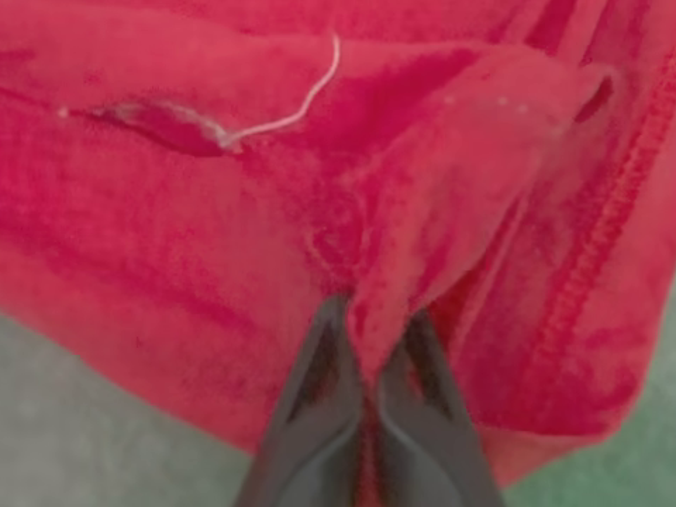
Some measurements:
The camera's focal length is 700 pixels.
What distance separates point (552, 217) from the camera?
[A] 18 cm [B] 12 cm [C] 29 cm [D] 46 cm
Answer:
B
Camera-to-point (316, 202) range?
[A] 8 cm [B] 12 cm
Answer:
B
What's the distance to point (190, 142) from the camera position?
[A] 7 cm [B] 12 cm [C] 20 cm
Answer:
B
